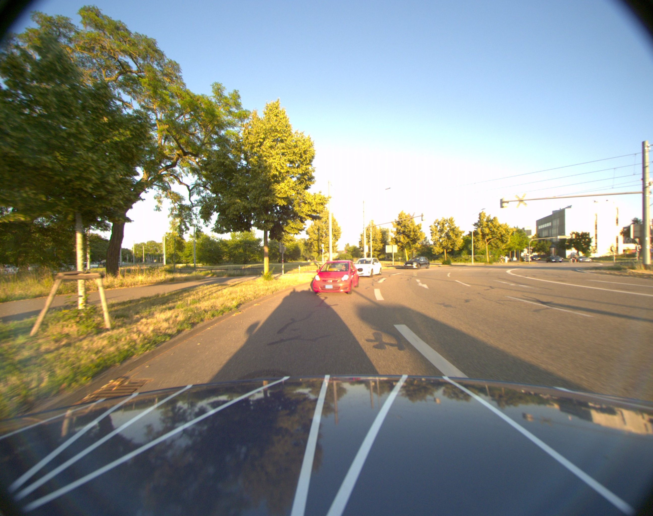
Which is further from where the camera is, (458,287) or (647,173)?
(647,173)

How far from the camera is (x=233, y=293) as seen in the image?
423 inches

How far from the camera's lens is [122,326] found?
549 centimetres

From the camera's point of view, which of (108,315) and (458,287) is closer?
(108,315)

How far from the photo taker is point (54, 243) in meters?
18.9

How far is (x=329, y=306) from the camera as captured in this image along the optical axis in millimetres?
8191

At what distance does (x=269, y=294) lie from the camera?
10.2 meters

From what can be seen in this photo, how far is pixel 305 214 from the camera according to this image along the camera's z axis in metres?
14.1

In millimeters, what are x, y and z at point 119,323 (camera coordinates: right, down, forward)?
(-5239, 1594, 5773)

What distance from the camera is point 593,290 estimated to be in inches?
378

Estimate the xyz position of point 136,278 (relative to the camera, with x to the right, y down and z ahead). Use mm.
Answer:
(-12262, 1117, 14717)

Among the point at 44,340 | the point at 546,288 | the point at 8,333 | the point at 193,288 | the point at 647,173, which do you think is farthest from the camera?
the point at 647,173

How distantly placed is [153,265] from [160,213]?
15.6 m

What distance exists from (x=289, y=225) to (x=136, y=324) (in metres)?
10.2

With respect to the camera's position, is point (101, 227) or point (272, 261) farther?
point (272, 261)

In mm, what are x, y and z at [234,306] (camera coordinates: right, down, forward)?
(-3072, 1504, 7533)

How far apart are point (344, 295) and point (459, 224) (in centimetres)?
3809

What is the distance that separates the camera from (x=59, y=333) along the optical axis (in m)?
4.59

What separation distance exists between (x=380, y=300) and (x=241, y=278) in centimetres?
1413

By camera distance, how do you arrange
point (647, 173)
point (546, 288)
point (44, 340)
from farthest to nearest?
point (647, 173)
point (546, 288)
point (44, 340)

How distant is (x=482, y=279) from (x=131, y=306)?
61.0 feet

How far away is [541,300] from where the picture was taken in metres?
8.00

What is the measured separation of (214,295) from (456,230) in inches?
1636
